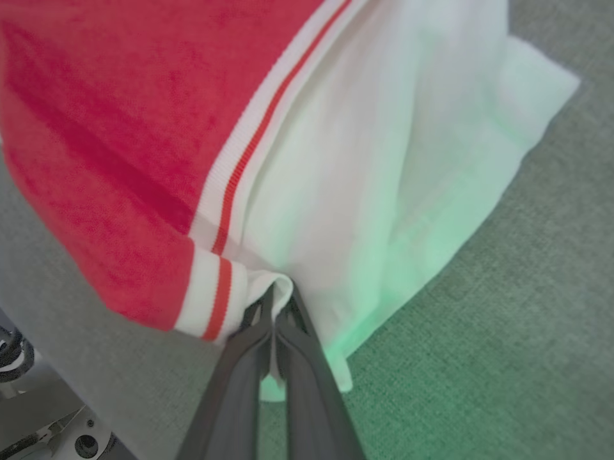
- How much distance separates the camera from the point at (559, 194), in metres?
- About 0.099 metres from the camera.
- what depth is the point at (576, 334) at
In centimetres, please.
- About 9.9 centimetres.
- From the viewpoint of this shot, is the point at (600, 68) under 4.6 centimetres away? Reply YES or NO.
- NO.
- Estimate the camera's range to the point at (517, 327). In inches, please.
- The depth is 3.9 inches.
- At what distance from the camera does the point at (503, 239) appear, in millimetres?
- Close to 100 millimetres.
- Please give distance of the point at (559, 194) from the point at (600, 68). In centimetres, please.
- 3.9 centimetres
